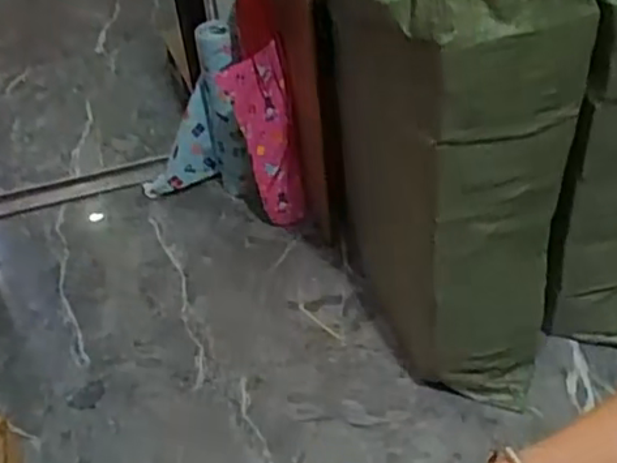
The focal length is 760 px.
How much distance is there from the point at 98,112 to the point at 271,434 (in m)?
1.640

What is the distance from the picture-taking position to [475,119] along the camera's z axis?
1.130 metres

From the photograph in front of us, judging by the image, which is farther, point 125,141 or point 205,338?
point 125,141

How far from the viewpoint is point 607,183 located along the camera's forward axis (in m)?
1.364

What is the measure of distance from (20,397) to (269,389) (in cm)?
58.3

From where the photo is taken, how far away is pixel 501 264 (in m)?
1.357

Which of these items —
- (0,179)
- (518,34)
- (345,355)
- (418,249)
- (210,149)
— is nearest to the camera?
(518,34)

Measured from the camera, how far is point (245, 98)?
1812 mm

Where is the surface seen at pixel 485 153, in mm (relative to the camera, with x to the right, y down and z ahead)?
(276, -122, 1175)

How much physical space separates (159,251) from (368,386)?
70.2 cm

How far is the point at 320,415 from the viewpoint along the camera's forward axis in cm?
159.7

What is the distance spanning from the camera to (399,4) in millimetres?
1081

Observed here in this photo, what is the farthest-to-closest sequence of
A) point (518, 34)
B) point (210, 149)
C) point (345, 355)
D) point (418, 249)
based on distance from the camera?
1. point (210, 149)
2. point (345, 355)
3. point (418, 249)
4. point (518, 34)

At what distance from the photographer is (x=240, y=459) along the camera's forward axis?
1.526 meters

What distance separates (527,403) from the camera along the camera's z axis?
5.172ft

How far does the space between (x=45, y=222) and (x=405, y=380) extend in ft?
3.825

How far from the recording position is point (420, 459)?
4.899ft

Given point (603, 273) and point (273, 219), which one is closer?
point (603, 273)

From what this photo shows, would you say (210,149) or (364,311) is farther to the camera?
(210,149)

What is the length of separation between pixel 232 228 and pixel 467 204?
96.4cm

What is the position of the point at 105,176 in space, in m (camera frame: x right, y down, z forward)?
(-0.616, -0.166, 2.291)

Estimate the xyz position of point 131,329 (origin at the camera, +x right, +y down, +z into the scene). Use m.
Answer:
(-0.427, 0.236, 1.824)

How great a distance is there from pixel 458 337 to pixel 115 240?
1045 millimetres
